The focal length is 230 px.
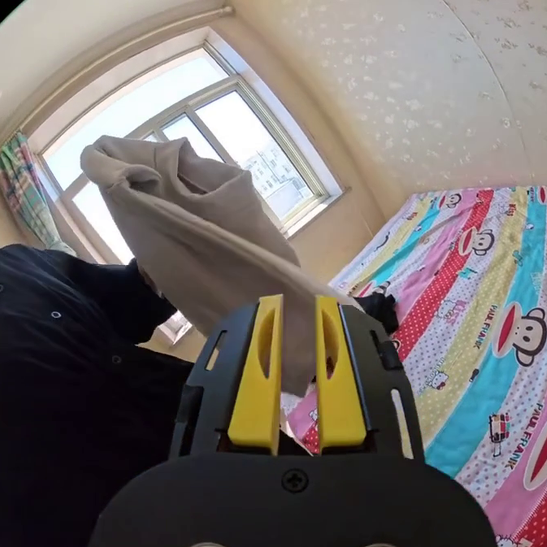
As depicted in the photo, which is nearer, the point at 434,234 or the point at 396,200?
the point at 434,234

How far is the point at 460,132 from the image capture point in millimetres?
1051

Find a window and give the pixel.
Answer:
[229,143]

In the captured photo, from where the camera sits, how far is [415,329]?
0.771 metres

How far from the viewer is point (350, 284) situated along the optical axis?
131.1 cm

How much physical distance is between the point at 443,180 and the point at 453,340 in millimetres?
1428

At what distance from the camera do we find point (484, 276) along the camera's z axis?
2.290ft

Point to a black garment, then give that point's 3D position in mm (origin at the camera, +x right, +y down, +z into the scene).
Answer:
(379,307), at (462, 140, 908)

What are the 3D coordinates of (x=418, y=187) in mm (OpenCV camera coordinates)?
(1214, -784, 1656)

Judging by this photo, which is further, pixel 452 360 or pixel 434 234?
pixel 434 234

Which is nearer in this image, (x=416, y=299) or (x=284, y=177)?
(x=416, y=299)

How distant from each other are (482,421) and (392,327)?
0.522 meters

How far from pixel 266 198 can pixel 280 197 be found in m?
0.141

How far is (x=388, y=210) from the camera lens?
2.129 m

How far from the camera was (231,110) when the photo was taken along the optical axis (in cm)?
195.2

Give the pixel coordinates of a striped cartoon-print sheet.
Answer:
(522,297)

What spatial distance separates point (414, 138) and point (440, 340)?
157.5 centimetres

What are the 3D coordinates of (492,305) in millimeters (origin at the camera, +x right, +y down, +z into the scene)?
(803, 87, 588)

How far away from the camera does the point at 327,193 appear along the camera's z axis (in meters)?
2.222

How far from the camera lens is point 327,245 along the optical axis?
203.9 centimetres

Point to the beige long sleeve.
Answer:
[188, 224]
